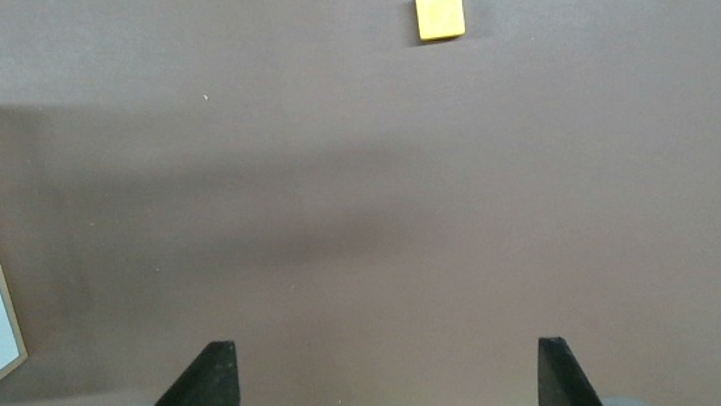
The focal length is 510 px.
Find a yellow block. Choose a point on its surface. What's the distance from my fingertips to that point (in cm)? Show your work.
Where the fingertips would meet: pixel (388, 347), depth ≈ 16.4 cm
Yellow block: pixel (440, 5), depth ≈ 55.6 cm
Forward = object depth - fingertip depth = 55.6 - 16.4 = 39.2 cm
Right of the fingertips ≈ 3.1 cm
Down from the fingertips ≈ -22.8 cm
Total distance = √(forward² + right² + down²) = √(39.2² + 3.1² + (-22.8)²) = 45.5 cm
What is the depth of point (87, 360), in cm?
68.7
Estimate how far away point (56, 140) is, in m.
0.635
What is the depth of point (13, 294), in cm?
67.2
